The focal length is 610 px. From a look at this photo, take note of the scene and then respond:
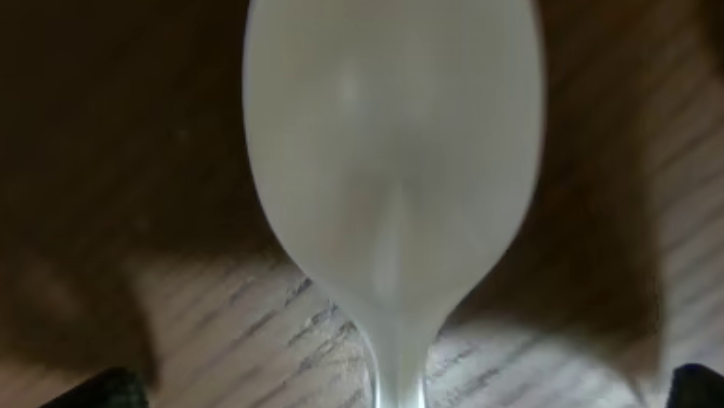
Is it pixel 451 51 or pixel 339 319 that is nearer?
pixel 451 51

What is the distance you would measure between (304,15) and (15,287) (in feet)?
0.217

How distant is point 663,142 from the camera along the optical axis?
0.285 ft

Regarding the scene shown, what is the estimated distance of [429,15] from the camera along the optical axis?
0.075 m

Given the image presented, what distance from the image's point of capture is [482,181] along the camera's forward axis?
0.084 m

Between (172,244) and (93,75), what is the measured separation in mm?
28

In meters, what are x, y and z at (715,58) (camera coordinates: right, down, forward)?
(0.050, -0.021, 0.082)

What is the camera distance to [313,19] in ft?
0.251

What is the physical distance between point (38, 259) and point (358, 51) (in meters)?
0.063

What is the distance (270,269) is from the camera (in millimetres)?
98

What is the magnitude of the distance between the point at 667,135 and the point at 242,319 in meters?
0.072

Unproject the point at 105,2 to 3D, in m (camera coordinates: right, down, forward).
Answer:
(-0.035, -0.028, 0.085)

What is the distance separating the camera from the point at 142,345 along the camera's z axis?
0.104 m

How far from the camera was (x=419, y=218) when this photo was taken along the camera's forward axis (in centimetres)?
8.5

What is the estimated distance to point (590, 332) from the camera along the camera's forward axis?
0.098m

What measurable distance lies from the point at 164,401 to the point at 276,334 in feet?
0.080

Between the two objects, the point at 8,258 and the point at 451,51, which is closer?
the point at 451,51

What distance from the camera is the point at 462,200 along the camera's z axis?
0.278ft

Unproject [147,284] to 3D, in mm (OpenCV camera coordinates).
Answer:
(-34, 13, 100)

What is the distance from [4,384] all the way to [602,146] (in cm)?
10.7
